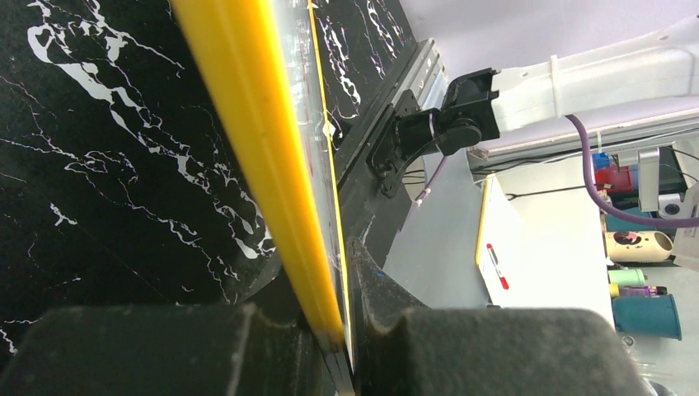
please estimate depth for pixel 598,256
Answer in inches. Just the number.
95.4
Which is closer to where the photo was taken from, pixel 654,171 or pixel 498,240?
pixel 654,171
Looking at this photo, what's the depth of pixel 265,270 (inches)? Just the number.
12.0
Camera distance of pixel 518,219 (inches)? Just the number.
41.2
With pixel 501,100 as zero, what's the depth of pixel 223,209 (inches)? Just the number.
-5.0
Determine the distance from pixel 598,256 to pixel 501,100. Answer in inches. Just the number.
102.7
